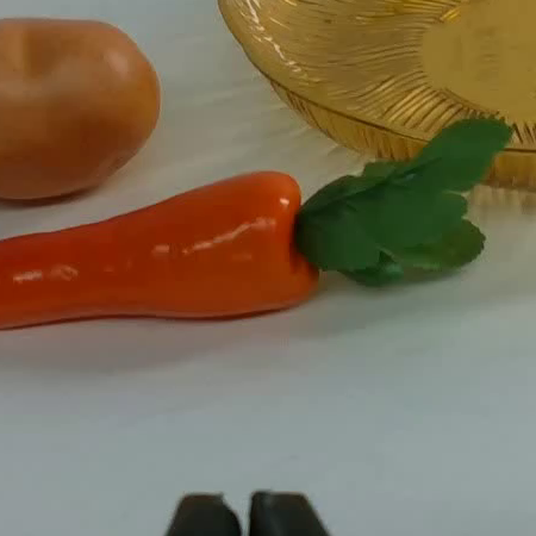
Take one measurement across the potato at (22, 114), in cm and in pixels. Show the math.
Actual size ≈ 6.0 cm
Edge pixels: (22, 18), (22, 199)
Size in the image = 199 − 18 = 181 px
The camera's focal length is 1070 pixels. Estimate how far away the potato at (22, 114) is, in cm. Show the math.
Distance from the camera = focal length × actual size ÷ size in the image = 1070 × 6.0 ÷ 181 = 35.5 cm
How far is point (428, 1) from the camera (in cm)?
43.9
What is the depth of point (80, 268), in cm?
31.4
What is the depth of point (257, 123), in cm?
40.3
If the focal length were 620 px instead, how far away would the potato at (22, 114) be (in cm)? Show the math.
Distance from the camera = focal length × actual size ÷ size in the image = 620 × 6.0 ÷ 181 = 20.6 cm
